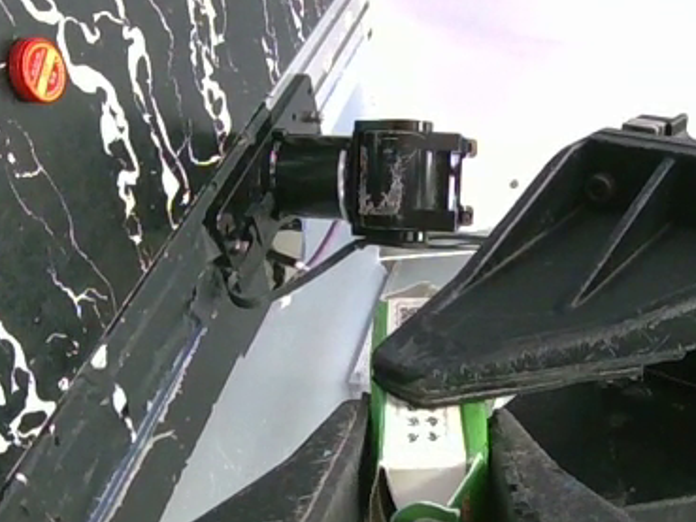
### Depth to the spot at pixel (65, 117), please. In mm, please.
Looks like 354 mm.

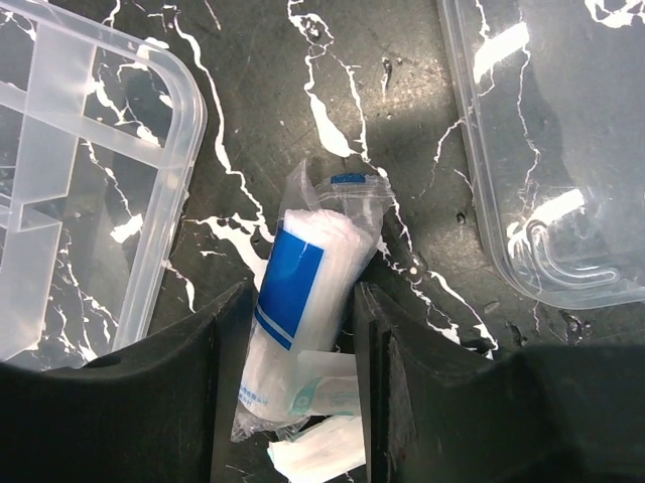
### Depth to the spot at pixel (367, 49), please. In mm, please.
Looks like 142 mm.

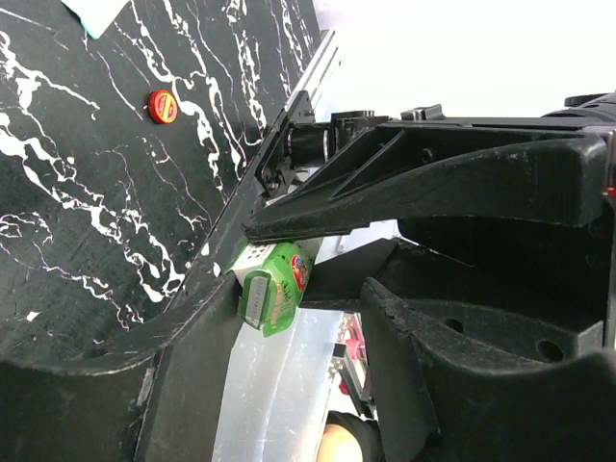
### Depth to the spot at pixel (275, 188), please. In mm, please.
Looks like 494 mm.

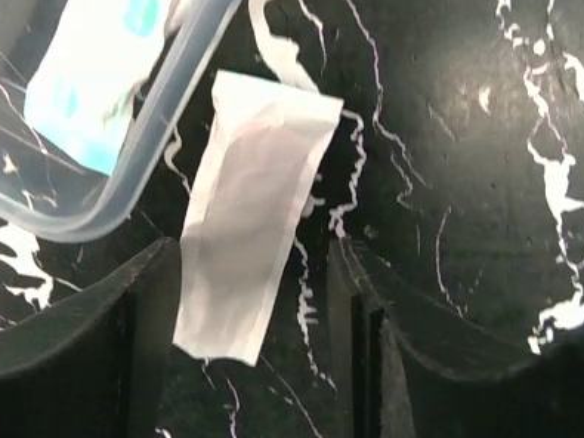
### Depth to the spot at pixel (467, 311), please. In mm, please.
Looks like 166 mm.

